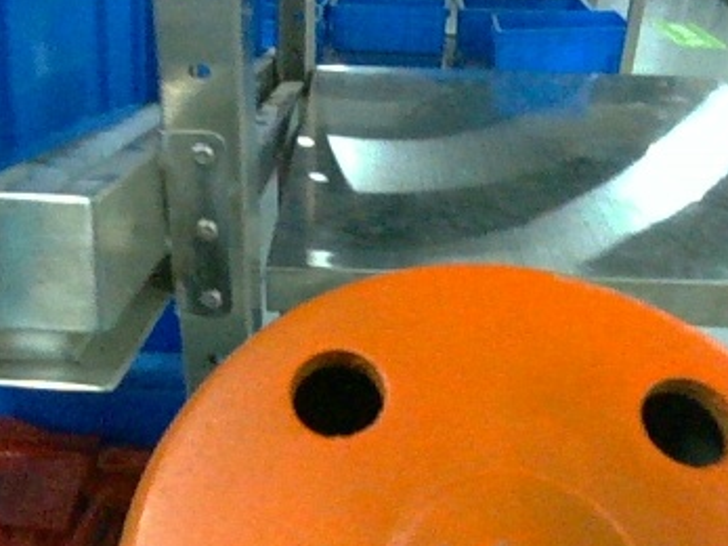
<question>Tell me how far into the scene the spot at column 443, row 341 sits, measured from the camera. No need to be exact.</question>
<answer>3 inches</answer>
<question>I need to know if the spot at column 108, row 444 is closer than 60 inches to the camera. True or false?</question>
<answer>true</answer>
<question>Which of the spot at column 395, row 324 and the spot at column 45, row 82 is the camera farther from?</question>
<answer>the spot at column 45, row 82</answer>
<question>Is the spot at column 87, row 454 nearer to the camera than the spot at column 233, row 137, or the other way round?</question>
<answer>the spot at column 233, row 137</answer>
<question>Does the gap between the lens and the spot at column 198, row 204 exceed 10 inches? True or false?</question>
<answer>true</answer>
